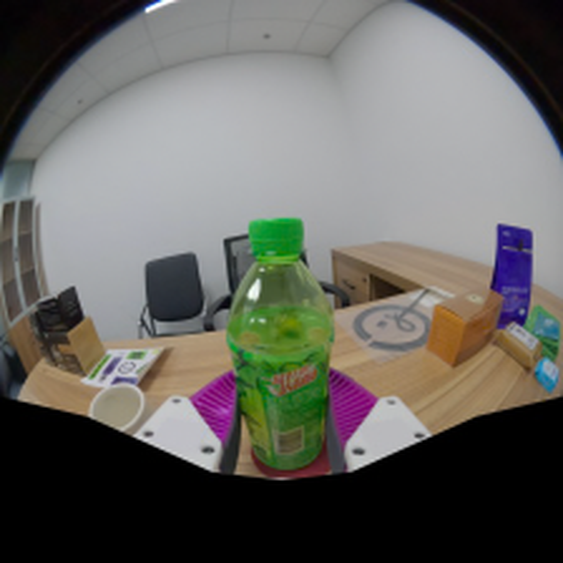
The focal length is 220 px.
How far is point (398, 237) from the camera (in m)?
1.277
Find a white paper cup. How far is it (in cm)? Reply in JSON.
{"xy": [119, 403], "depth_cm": 14.5}
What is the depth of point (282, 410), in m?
0.100
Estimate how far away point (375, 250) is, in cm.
108.4
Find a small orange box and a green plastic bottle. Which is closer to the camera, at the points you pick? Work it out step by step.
Small orange box: pixel (461, 327), depth ≈ 20.2 cm
Green plastic bottle: pixel (280, 353), depth ≈ 9.1 cm
Compare the depths: 9.1 < 20.2
Answer: green plastic bottle
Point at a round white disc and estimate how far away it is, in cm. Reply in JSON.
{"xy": [390, 322], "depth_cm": 37.4}
